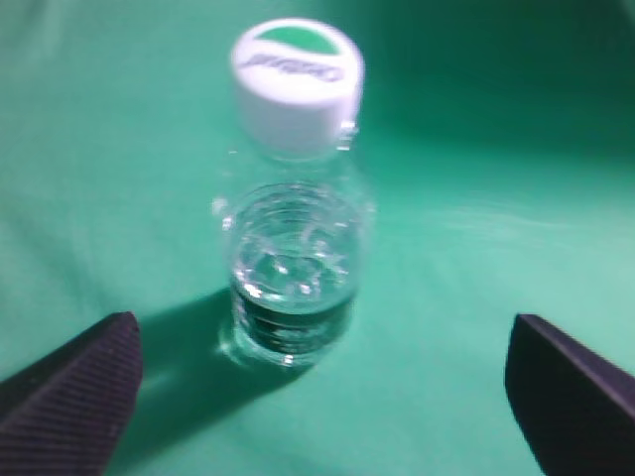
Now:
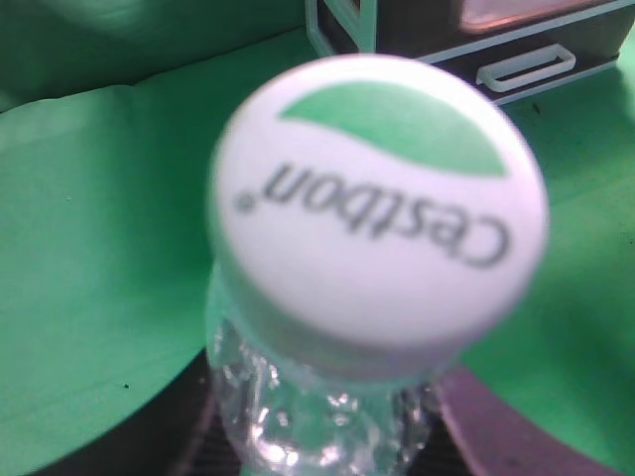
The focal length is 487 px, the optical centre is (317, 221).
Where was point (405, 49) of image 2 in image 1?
out of view
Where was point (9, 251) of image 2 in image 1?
[185, 38]
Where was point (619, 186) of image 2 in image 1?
out of view
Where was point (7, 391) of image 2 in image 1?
[135, 177]
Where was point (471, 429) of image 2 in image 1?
on the gripper
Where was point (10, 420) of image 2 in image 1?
[127, 210]
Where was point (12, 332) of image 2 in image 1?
[161, 119]
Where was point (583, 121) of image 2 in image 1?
out of view
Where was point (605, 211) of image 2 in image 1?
out of view
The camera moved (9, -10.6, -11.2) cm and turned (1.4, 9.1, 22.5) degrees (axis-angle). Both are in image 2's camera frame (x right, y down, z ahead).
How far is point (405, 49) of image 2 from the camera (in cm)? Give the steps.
Match in image 1: out of view, so can't triangulate
Depth: about 47.6 cm
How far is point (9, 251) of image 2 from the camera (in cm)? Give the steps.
Match in image 1: (185, 38)
Lens distortion: small
Corrected for the turn = (185, 38) rotated by (-1.4, -9.1, -22.5) degrees = (38, 123)
Parallax in y = 123 - 251 = -128 px
Pixels from centre = 123 - 221 = -98 px
Depth = (focal length * move down - pixels from centre * move ahead) / parallax = (487 * (-10.6) - (-98) * (-11.2)) / (-128) = (-5162.2 - 1097.6) / (-128) = -6259.8 / (-128) = 48.9 cm
